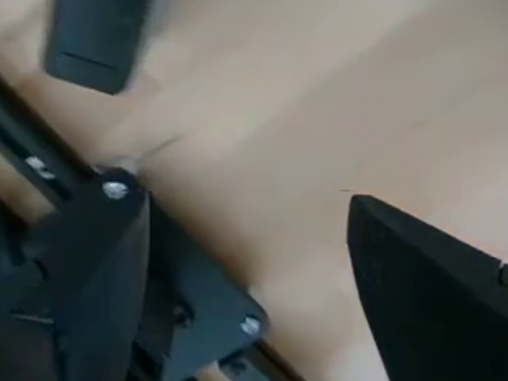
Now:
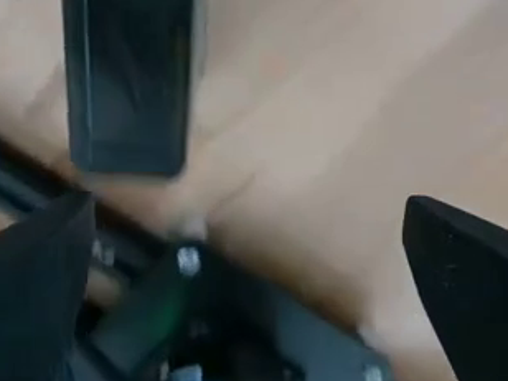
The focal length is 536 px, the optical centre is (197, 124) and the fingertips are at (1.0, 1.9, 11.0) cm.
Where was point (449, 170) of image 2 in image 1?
[349, 162]
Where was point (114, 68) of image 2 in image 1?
out of view
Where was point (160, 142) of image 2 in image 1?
[114, 63]
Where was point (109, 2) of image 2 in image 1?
out of view
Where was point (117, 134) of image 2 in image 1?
[81, 50]
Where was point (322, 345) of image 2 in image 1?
[213, 292]
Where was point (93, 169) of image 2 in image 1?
[54, 74]
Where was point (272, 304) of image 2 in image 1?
[180, 248]
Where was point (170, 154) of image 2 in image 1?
[118, 73]
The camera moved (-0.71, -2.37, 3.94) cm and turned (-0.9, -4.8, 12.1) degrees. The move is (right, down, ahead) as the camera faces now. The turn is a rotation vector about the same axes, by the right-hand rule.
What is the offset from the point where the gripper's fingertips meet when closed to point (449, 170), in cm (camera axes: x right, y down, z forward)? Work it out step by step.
In image 1: (349, 162)
Lens distortion: small
Corrected for the turn = (349, 162) rotated by (0.9, 4.8, -12.1) degrees = (402, 116)
Parallax in y = 116 - 170 = -54 px
Pixels from centre = 116 - 124 = -8 px
Depth = (focal length × move down - pixels from centre × move ahead) / parallax = (536 × (-2.37) - (-8) × 3.94) / (-54) = (-1270.32 - (-31.52)) / (-54) = -1238.8 / (-54) = 22.9 cm
Right of the camera = (x - centre x) × depth / focal length = (449 - 197) × 22.9 / 536 = 10.8 cm
Down from the camera = (y - centre y) × depth / focal length = (170 - 124) × 22.9 / 536 = 2.0 cm
From the fingertips = (right, down, depth) - fingertips = (10.8, 2.0, 22.9) - (1.0, 1.9, 11.0) = (9.8, 0.1, 11.9) cm
Is that point where the fingertips would close? no
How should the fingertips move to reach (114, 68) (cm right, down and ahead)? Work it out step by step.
In image 1: out of view, so can't triangulate
Depth by eye ≈ 12.9 cm
Right of the camera = (x - centre x) × depth / focal length = (114 - 197) × 12.9 / 536 = -2.0 cm
Down from the camera = (y - centre y) × depth / focal length = (68 - 124) × 12.9 / 536 = -1.3 cm
From the fingertips = (right, down, depth) - fingertips = (-2.0, -1.3, 12.9) - (1.0, 1.9, 11.0) = (-3.0, -3.2, 1.9) cm
Is that point where the fingertips would close? no
